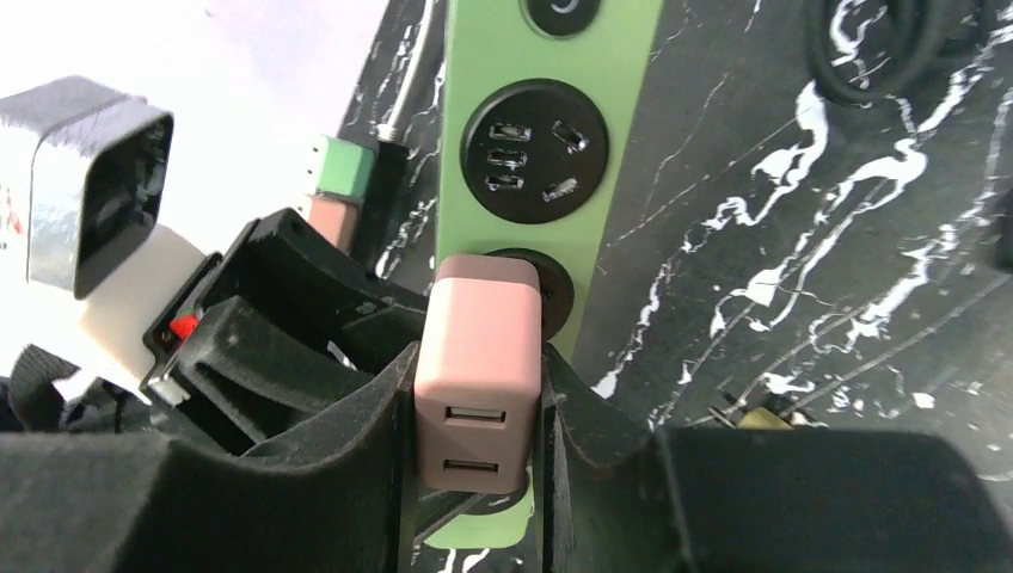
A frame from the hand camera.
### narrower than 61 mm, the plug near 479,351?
yes

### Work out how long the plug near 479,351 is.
about 58 mm

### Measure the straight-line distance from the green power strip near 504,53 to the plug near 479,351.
about 66 mm

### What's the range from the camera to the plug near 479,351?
about 113 mm

